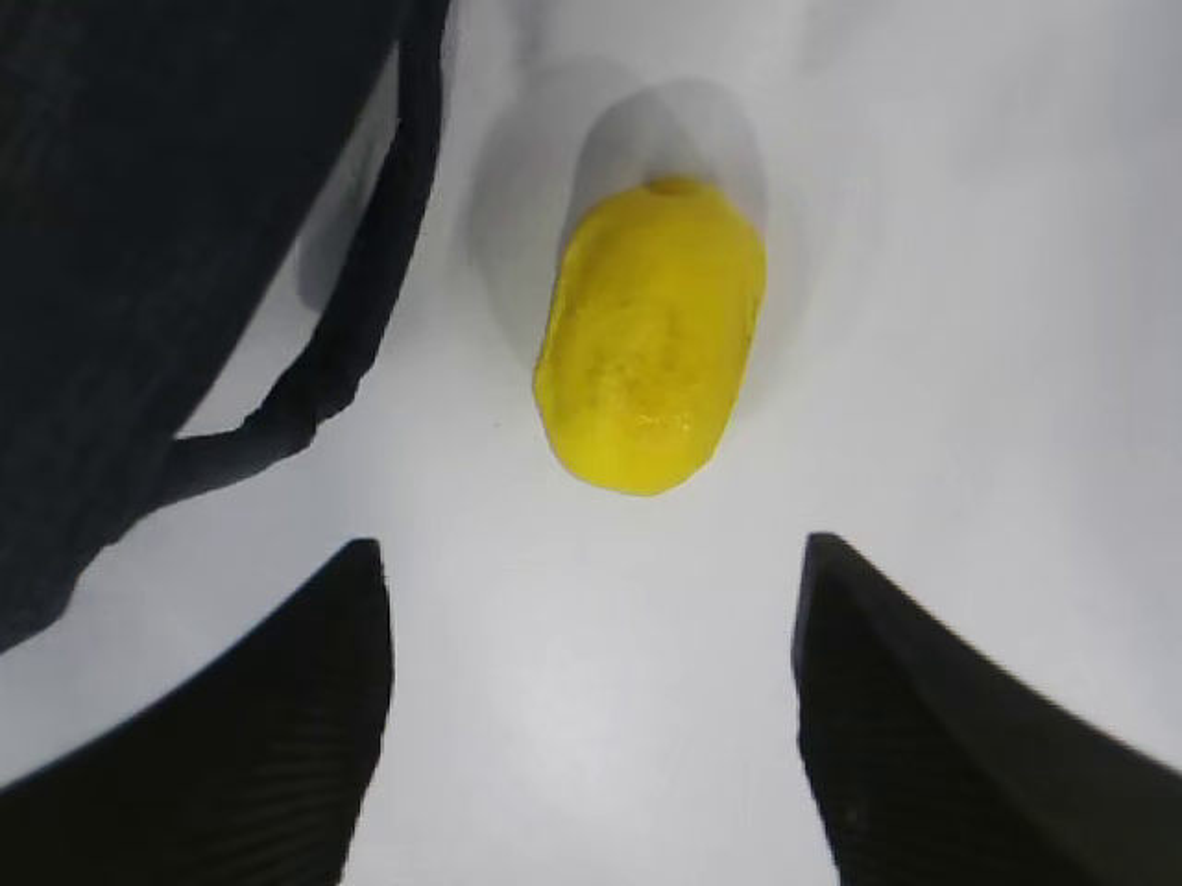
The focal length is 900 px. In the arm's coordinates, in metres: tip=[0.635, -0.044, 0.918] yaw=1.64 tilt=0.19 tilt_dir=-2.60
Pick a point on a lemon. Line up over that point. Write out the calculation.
Lemon: at (652, 333)
Spot straight below the gripper: (611, 430)
Offset right in the image ≈ 0.009 m
Offset up in the image ≈ 0.021 m
Image right, in the arm's axes = (cos(yaw), sin(yaw)) = (cos(1.64), sin(1.64)) = (-0.069, 0.998)
Image up, in the arm's axes = (-sin(yaw), cos(yaw)) = (-0.998, -0.069)
Move = offset right · image right + offset up · image up = 0.009 · (-0.069, 0.998) + 0.021 · (-0.998, -0.069) = (-0.022, 0.008) m
New position = tip + move = (0.635, -0.044) + (-0.022, 0.008) = (0.613, -0.036) m
Length of the move = √((-0.022)² + 0.008²) = 0.023 m
Lined up already (within 0.02 m)? 0.023 ≥ 0.02, so no
